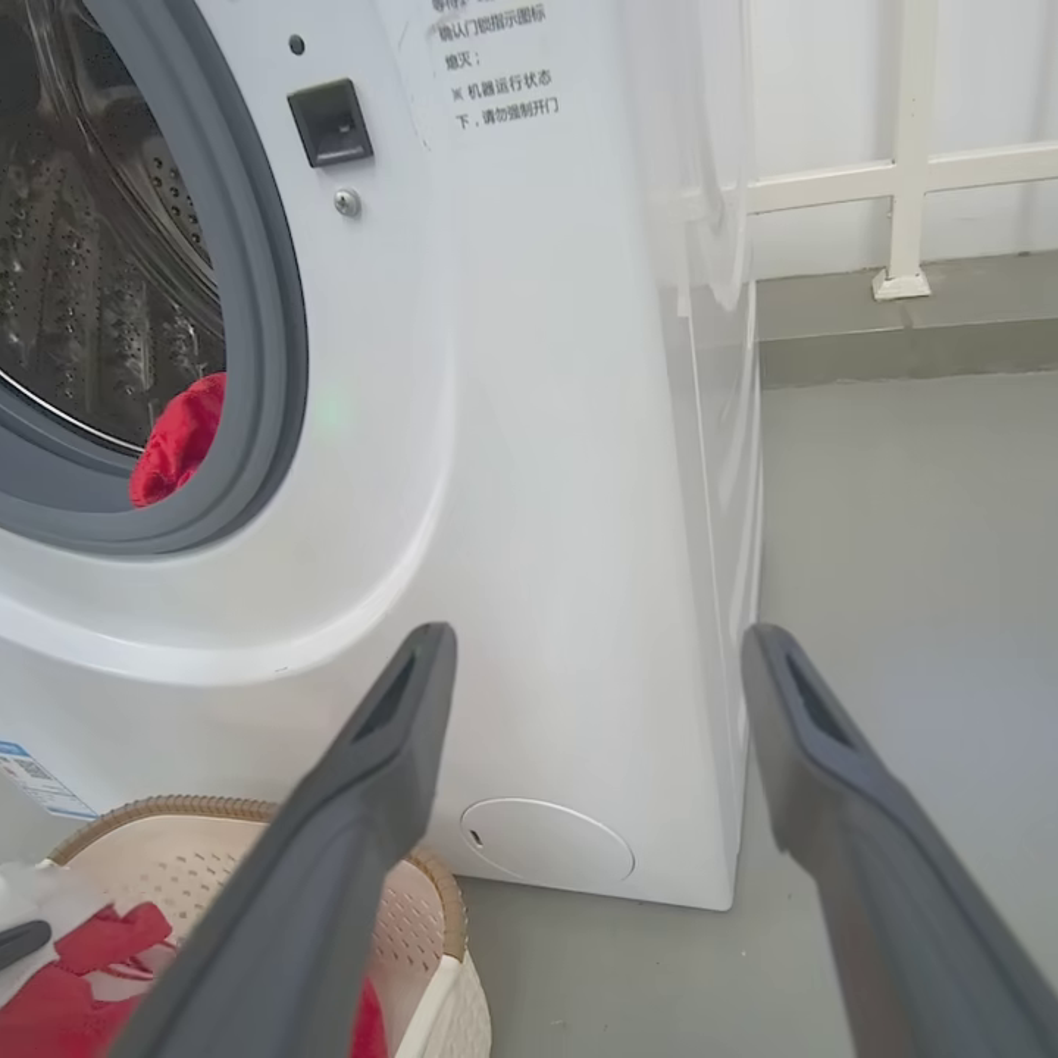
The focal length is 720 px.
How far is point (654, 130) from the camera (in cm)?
18.8
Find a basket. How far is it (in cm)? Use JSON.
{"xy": [160, 850], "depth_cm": 42.5}
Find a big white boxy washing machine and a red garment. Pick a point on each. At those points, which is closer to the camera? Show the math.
Big white boxy washing machine: at (11, 210), depth ≈ 50.6 cm
Red garment: at (181, 438), depth ≈ 33.4 cm
Depths: 33.4 < 50.6
Answer: red garment
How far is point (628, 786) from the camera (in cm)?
34.4
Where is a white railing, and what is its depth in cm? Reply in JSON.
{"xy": [911, 174], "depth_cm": 79.2}
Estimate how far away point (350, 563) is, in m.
0.319
